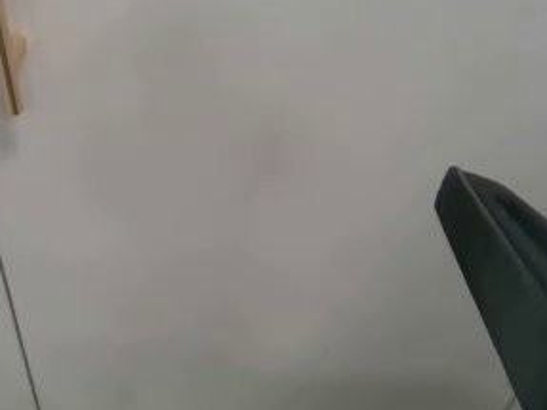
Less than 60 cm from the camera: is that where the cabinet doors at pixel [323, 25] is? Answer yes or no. Yes
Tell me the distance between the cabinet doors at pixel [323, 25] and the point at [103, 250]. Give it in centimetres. About 20.2 cm
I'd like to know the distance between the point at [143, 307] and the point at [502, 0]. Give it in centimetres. About 29.5 cm
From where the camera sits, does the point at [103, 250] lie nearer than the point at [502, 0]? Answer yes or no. No
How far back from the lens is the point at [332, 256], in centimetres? About 41.8 cm
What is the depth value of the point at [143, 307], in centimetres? About 44.4 cm
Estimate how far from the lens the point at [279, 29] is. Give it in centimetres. About 30.5 cm
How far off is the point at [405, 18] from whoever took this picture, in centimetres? About 30.8 cm
